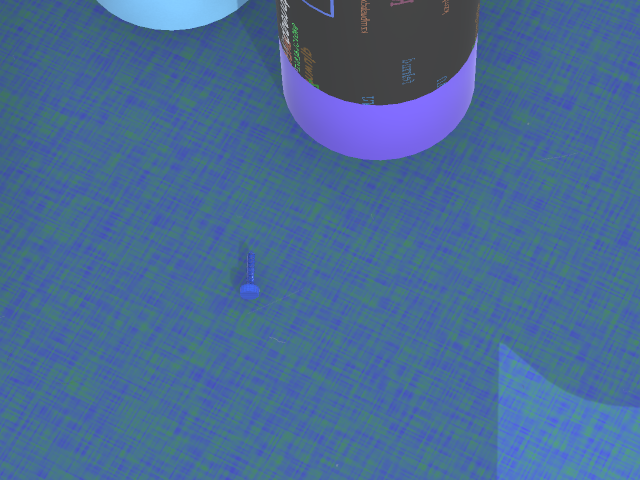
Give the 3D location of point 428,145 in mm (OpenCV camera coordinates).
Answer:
(42, -36, 830)

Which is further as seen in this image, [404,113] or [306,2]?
[404,113]

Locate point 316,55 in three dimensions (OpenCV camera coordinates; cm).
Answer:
(-0.1, -6.7, 77.9)

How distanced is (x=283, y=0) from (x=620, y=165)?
151 mm

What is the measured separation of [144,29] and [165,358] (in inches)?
5.76

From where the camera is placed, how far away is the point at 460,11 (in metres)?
0.77

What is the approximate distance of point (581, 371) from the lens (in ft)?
2.58

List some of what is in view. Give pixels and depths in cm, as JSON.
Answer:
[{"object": "bolt", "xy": [250, 287], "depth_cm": 79.7}]

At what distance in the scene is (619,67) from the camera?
33.34 inches

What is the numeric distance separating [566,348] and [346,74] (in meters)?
0.13

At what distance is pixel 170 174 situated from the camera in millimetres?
829

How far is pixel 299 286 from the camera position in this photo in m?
0.81

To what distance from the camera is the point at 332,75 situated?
78.4 centimetres

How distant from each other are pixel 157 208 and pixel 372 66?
0.11 m

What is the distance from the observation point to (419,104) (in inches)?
31.50

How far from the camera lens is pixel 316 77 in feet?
2.60
